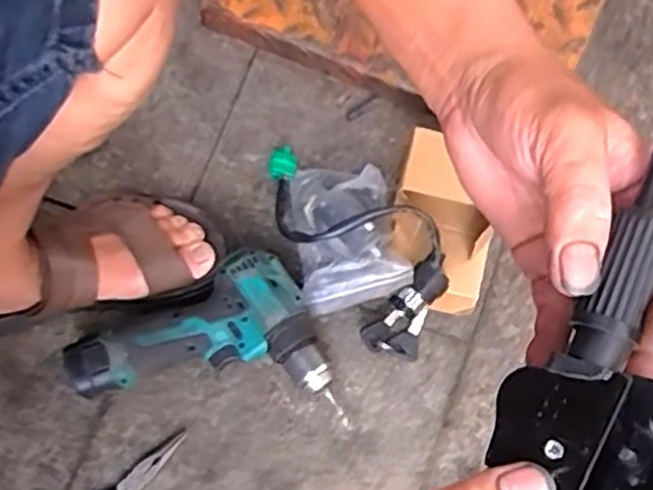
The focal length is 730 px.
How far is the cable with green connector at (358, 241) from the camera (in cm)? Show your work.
Edges: (267, 170), (448, 286)
Real span ≈ 20.2 cm
Apparent span = √((448 - 267)² + (286 - 170)²) = 215 px
Depth = focal length · real span / apparent span = 730 · 20.2 / 215 = 68.6 cm
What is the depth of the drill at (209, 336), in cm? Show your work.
Edges: (64, 349), (332, 380)
Real span ≈ 24.3 cm
Apparent span = √((332 - 64)² + (380 - 349)²) = 270 px
Depth = focal length · real span / apparent span = 730 · 24.3 / 270 = 65.7 cm
